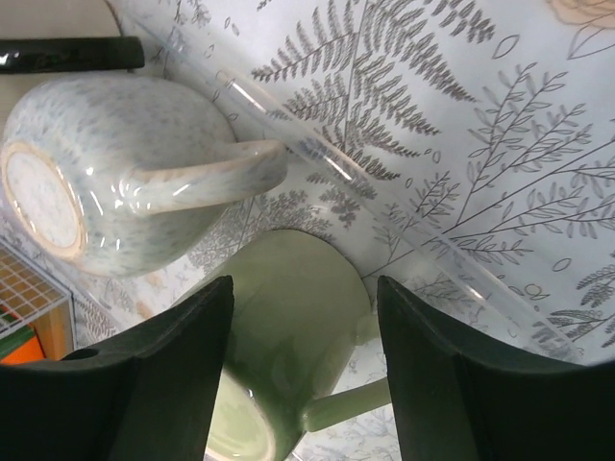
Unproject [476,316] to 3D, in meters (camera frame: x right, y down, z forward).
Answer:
(0.082, 0.040, 0.182)

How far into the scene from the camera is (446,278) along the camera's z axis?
0.181 m

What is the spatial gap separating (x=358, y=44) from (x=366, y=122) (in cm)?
3.2

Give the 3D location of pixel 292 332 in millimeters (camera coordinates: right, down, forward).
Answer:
(-6, 40, 154)

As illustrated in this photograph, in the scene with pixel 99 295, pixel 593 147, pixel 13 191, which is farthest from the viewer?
pixel 99 295

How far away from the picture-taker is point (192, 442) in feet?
0.323

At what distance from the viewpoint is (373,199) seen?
18.2 centimetres

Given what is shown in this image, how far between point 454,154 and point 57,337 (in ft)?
1.441

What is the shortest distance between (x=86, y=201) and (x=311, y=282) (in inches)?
3.88

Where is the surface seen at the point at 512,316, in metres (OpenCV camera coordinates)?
(0.095, 0.038, 0.174)

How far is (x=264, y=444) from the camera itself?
142 millimetres

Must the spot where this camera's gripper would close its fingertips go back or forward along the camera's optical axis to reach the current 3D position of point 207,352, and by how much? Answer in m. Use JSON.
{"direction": "back", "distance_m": 0.037}

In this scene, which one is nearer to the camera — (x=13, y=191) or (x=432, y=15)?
(x=432, y=15)

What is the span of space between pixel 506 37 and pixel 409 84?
37mm

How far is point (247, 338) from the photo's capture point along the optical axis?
145 millimetres

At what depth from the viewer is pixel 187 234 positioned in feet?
0.562

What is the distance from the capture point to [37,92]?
146mm

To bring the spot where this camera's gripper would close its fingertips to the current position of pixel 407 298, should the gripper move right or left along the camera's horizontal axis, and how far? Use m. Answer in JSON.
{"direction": "right", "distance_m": 0.032}

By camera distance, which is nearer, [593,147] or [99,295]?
[593,147]

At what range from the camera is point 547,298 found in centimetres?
16.3

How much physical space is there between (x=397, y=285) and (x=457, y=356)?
0.195ft

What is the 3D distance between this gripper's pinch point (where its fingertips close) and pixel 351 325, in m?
0.046

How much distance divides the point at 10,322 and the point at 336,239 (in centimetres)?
32.0

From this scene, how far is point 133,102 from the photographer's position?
0.491 feet

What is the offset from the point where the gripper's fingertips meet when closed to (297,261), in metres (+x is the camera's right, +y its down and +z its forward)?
(-0.004, -0.006, 0.034)

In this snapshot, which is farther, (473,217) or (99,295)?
(99,295)

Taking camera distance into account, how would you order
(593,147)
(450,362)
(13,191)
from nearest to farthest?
(450,362), (593,147), (13,191)
